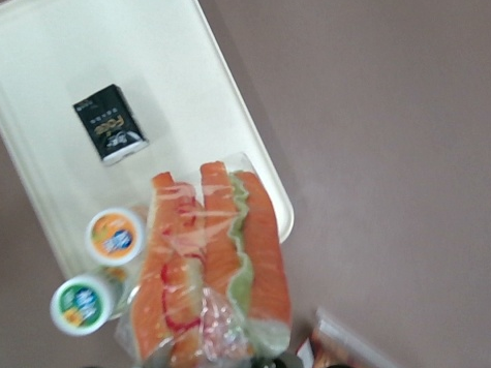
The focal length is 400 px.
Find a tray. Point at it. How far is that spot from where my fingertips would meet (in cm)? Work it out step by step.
Where the fingertips would meet: at (227, 331), depth ≈ 15.5 cm
Tray: at (122, 23), depth ≈ 45.8 cm
Ahead = object depth - fingertip depth = 45.8 - 15.5 = 30.3 cm
Right of the fingertips ≈ -14.1 cm
Down from the fingertips ≈ -25.2 cm
Distance = √(ahead² + right² + down²) = √(30.3² + (-14.1)² + (-25.2)²) = 41.9 cm
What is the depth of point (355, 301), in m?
0.465
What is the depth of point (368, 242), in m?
0.464
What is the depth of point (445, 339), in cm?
46.7
